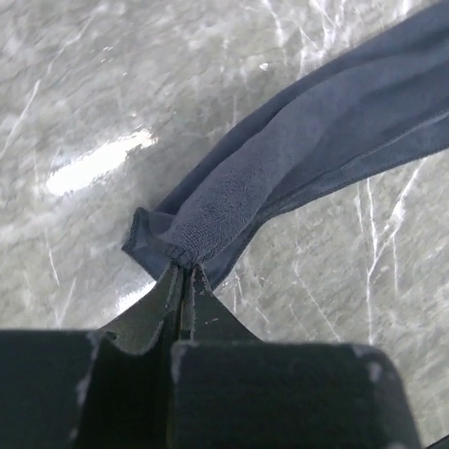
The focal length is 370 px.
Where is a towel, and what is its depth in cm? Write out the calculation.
Location: (416, 93)
Edges: (291, 85), (346, 185)
Apparent span = √((346 - 291)² + (185 - 85)²) = 114 px
Physical span ≈ 9.9 cm
Depth = focal length × physical span / apparent span = 370 × 9.9 / 114 = 32.1 cm
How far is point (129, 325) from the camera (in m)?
0.083
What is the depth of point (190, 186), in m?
0.298
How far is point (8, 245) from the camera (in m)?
0.290
